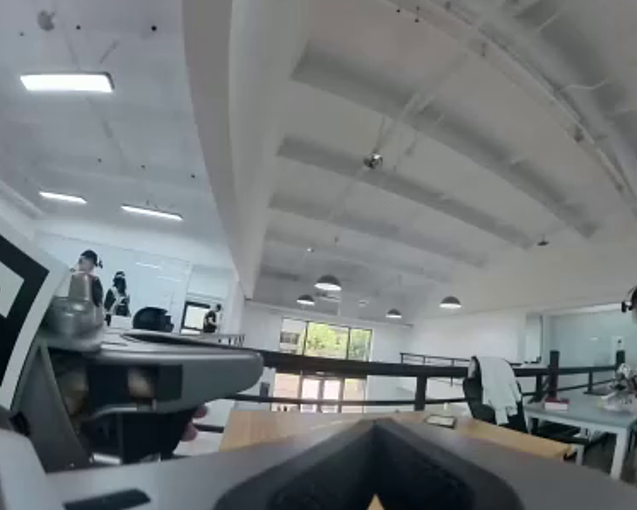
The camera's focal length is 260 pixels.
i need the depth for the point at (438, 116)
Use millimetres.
~2501 mm
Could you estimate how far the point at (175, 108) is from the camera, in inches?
~109.2 in
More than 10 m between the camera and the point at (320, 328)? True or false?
false
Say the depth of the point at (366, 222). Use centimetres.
~515.1 cm
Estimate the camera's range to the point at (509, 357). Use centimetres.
~406.5 cm
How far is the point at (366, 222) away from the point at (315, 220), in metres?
~1.024 m
